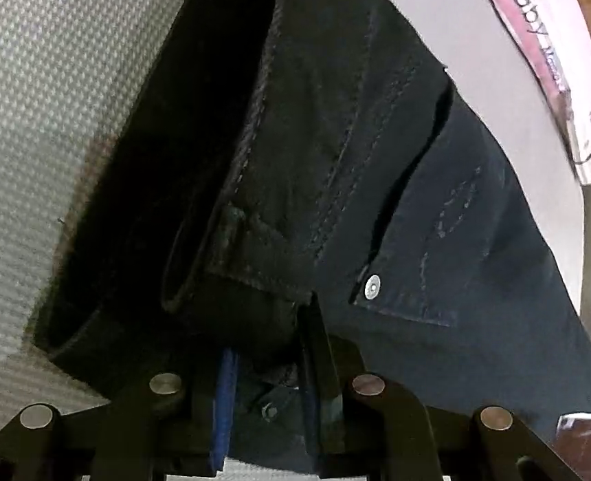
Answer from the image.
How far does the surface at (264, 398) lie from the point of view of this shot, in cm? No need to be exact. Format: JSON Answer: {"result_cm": 15}
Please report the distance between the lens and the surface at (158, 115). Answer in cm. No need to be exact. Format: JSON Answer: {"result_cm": 13}
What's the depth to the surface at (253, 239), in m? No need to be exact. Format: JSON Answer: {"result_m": 0.09}
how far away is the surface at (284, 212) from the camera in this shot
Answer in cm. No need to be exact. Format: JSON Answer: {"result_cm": 10}
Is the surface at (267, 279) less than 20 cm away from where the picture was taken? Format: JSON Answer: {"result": true}
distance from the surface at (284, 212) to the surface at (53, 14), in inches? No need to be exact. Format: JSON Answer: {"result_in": 4}
